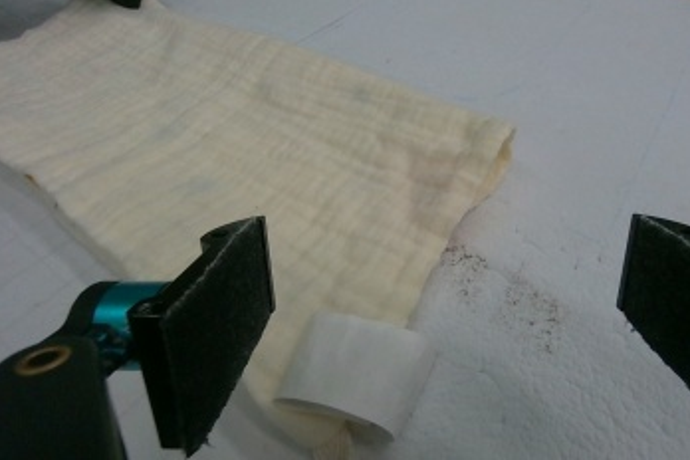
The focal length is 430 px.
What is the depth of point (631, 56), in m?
0.252
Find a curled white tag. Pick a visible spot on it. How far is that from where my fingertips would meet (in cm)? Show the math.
Where the fingertips would meet: pixel (434, 246), depth ≈ 11.2 cm
Curled white tag: pixel (351, 387), depth ≈ 11.7 cm
Forward = object depth − fingertip depth = 11.7 − 11.2 = 0.5 cm
Right of the fingertips ≈ -2.2 cm
Down from the fingertips ≈ 3.8 cm
Total distance = √(forward² + right² + down²) = √(0.5² + (-2.2)² + 3.8²) = 4.4 cm
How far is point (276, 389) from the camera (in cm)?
12.7
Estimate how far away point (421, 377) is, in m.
0.130
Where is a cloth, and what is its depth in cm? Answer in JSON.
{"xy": [280, 151], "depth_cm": 19.5}
